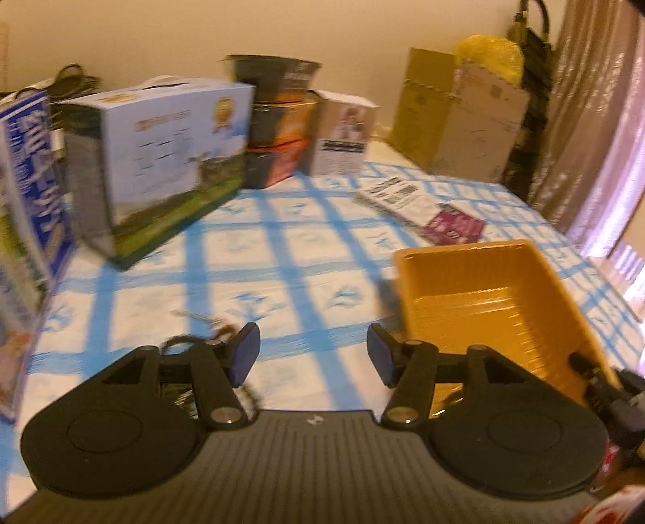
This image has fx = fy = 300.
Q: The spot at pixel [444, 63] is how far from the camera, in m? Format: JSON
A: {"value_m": 0.705}
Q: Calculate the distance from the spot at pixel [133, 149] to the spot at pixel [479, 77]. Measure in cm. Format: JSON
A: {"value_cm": 91.0}
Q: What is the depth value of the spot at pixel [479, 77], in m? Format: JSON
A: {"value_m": 0.682}
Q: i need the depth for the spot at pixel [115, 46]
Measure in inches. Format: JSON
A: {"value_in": 26.7}
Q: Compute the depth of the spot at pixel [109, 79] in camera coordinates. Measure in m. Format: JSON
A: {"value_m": 0.740}
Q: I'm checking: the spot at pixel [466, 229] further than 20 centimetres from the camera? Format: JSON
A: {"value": true}
